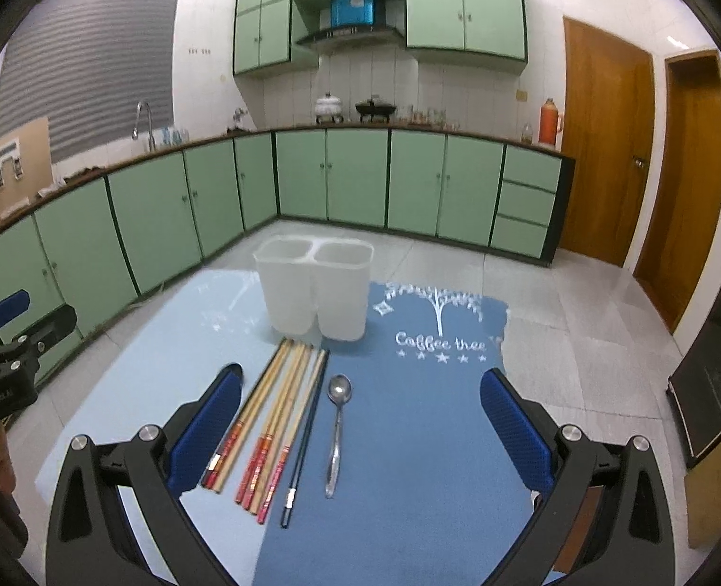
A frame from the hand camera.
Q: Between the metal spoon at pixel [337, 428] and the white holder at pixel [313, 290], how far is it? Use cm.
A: 17.5cm
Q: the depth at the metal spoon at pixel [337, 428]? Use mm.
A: 287mm
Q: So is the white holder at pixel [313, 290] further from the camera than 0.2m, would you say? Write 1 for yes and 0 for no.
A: 1
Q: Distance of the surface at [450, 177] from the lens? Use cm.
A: 166.7cm
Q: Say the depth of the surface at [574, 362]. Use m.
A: 1.000m
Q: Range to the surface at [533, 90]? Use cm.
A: 149.5cm
